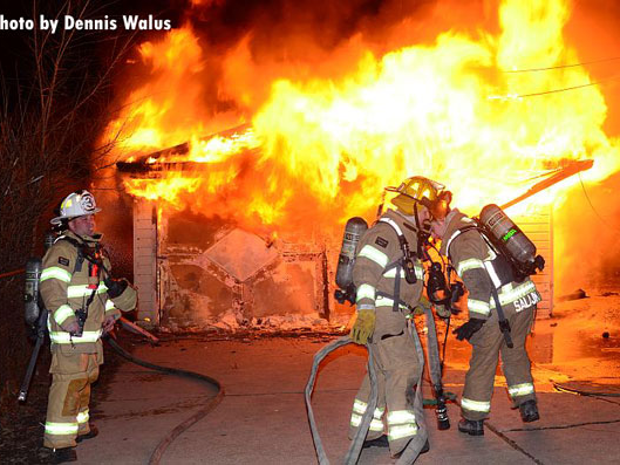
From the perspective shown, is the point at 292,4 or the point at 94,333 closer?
the point at 94,333

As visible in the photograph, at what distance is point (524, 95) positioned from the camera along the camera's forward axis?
11.4m

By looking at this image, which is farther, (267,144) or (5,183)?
(267,144)

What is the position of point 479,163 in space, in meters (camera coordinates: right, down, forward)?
(2.65, -1.08, 10.96)

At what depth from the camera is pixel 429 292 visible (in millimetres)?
5603

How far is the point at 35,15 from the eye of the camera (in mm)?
8948

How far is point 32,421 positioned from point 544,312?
29.5 ft

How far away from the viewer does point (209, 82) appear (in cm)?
1319

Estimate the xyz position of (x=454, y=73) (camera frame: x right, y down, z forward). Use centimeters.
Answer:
(219, -242, 1071)

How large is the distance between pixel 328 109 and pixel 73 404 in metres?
6.58

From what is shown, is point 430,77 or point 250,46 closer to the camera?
point 430,77

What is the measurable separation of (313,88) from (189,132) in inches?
95.7

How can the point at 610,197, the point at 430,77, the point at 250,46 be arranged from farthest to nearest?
the point at 610,197
the point at 250,46
the point at 430,77

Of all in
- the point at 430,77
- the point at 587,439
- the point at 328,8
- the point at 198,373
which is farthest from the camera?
the point at 328,8

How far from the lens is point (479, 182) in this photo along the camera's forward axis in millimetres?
11087

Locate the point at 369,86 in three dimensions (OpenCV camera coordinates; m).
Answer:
(0.90, -2.22, 10.67)

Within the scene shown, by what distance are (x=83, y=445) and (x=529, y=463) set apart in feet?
11.3

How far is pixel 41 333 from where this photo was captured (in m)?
5.67

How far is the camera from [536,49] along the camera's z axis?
11.7 m

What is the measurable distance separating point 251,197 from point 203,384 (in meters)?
3.96

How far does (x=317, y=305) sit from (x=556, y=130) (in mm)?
4871

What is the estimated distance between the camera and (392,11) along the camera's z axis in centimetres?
1577

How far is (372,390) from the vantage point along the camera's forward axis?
16.6 feet
